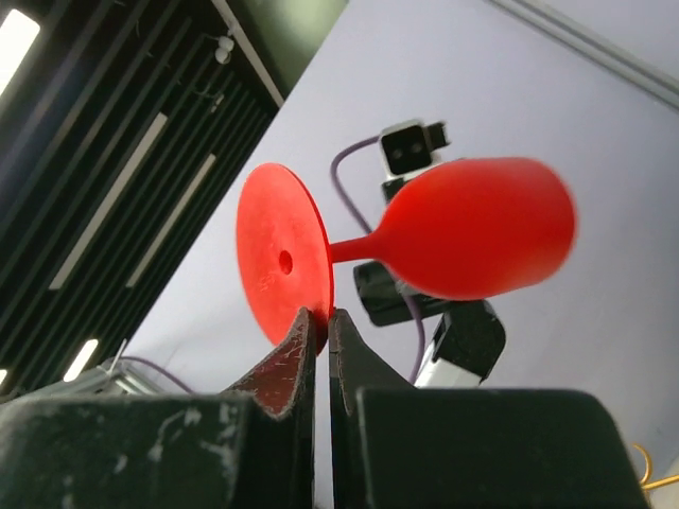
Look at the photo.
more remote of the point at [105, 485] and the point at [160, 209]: the point at [160, 209]
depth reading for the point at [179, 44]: 2.05 meters
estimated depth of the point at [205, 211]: 3.22 meters
